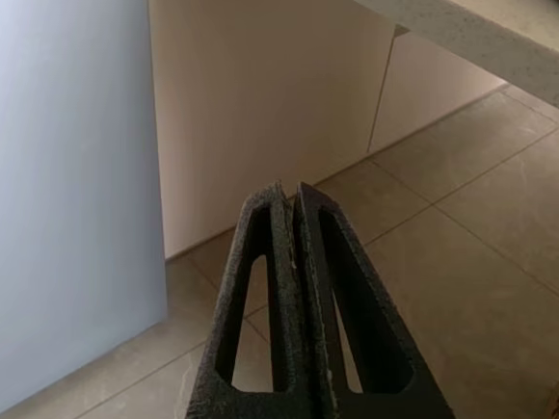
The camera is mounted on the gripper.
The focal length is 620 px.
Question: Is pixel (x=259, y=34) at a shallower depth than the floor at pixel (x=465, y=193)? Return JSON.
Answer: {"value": true}

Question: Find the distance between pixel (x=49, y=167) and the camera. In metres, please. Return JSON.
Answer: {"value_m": 0.843}

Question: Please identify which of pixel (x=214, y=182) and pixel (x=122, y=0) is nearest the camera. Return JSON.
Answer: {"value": "pixel (x=122, y=0)"}

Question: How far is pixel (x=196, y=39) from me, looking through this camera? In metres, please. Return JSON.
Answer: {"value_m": 1.001}

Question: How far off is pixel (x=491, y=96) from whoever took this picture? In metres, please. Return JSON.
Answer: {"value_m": 1.966}

